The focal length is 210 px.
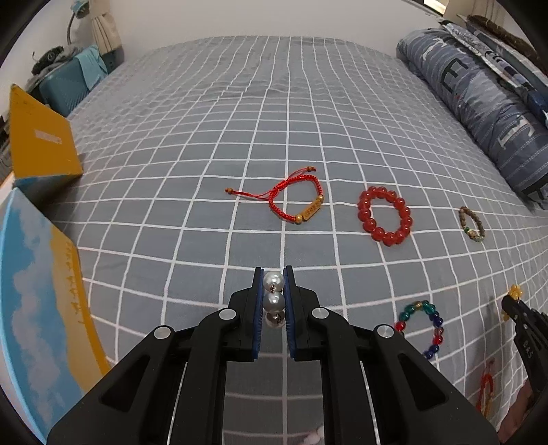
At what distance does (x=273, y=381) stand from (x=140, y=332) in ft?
0.381

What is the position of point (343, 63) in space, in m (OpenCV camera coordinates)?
(0.252, -0.573, 0.551)

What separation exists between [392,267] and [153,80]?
2.577ft

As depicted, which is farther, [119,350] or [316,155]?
[316,155]

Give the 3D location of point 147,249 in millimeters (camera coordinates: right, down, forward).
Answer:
(-123, 24, 180)

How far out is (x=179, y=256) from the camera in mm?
179

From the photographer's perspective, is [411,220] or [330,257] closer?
[330,257]

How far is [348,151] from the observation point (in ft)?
0.913

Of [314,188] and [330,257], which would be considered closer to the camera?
[330,257]

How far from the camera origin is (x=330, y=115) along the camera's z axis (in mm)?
348

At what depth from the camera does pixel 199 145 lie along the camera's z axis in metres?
0.277

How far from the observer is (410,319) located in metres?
0.147

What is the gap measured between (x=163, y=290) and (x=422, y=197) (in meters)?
0.320

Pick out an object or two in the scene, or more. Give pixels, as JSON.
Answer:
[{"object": "red bead bracelet", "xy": [384, 216]}, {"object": "red cord bracelet", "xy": [301, 197]}, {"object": "pearl bracelet", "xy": [274, 291]}]

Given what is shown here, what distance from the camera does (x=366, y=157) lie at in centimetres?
27.3

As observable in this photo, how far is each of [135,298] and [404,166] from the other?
14.91 inches

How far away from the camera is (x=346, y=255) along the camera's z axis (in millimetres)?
184

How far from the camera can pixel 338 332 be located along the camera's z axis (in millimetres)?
63
